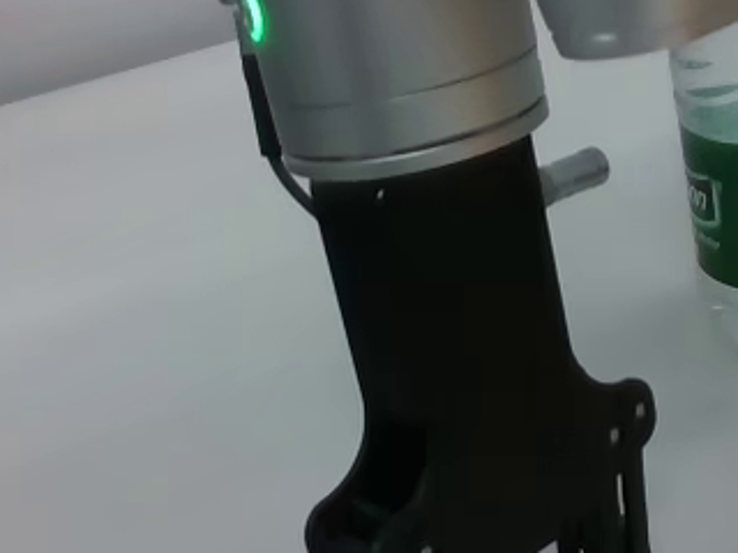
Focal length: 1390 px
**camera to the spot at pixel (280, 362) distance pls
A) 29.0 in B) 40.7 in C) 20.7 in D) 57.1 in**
C

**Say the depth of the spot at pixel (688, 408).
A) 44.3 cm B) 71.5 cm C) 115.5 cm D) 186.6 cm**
A

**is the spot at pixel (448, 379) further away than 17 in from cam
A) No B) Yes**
A

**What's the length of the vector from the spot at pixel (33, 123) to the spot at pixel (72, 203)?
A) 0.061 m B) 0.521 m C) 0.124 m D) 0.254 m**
C

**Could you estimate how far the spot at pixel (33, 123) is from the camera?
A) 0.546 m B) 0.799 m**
B

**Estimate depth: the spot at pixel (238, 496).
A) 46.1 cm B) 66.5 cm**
A

